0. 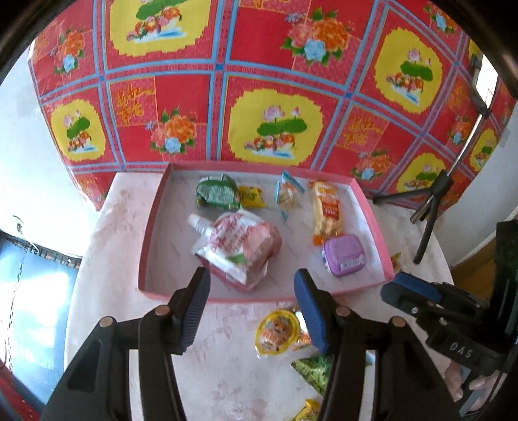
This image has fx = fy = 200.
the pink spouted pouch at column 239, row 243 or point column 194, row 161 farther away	point column 194, row 161
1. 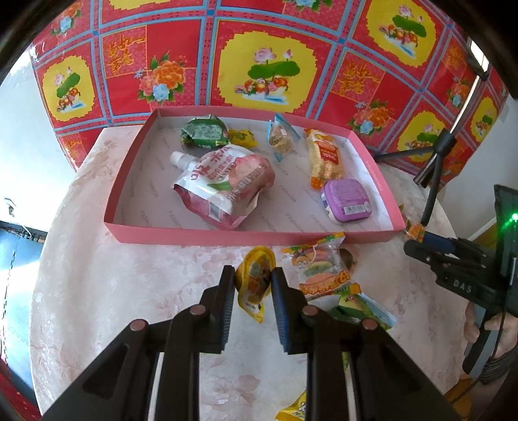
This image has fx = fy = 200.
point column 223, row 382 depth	4.0 in
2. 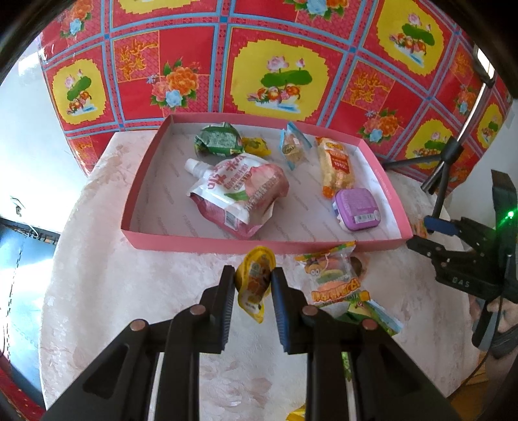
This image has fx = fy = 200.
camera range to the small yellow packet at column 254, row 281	4.3 in
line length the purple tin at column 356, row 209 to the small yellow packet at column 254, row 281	5.4 in
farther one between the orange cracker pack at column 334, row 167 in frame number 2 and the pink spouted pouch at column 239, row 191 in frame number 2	the orange cracker pack
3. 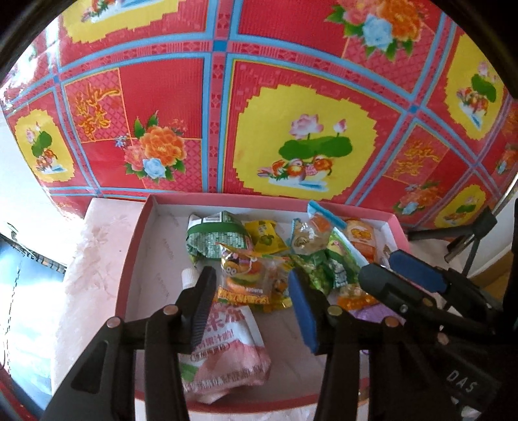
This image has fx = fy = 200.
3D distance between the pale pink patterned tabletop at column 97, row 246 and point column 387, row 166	11.5 in
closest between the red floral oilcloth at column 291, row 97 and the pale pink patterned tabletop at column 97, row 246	the red floral oilcloth
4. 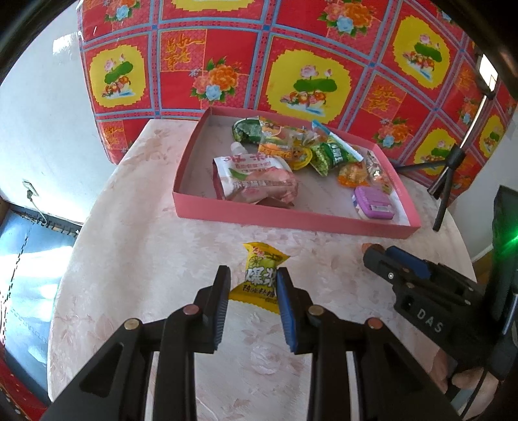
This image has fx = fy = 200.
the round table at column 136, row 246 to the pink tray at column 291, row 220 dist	5.3 in
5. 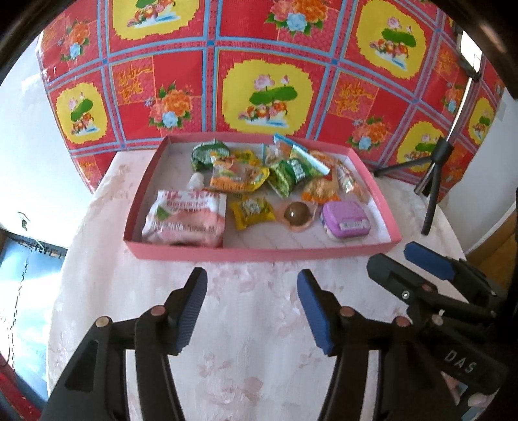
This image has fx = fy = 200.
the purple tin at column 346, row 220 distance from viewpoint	7.7 in
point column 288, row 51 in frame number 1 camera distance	6.3 in
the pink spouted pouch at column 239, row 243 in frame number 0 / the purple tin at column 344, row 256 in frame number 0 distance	4.9 in
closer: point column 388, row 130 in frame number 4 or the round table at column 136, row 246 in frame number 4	the round table at column 136, row 246 in frame number 4
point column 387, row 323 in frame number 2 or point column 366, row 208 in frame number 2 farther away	point column 366, row 208 in frame number 2
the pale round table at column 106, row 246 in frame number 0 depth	7.4 in
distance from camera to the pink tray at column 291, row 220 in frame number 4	6.6 in
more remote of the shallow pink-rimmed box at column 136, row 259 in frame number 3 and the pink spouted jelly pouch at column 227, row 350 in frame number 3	the shallow pink-rimmed box
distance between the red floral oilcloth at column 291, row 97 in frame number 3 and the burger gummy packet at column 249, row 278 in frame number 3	5.0 in
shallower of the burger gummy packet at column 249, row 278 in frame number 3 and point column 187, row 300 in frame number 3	point column 187, row 300 in frame number 3
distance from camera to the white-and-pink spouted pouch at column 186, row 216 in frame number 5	6.3 in
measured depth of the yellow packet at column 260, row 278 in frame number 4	4.4 in
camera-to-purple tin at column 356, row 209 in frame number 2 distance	7.2 in
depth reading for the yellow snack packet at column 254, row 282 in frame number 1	4.2 in
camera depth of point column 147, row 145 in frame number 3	5.6 in
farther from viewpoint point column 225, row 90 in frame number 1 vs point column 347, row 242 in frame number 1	point column 225, row 90 in frame number 1
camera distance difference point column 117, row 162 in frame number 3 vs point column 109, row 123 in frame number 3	1.4 in
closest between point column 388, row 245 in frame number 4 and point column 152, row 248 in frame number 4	point column 152, row 248 in frame number 4
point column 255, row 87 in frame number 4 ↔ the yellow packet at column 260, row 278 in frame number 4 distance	9.6 in
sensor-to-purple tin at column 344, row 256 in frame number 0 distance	8.3 in
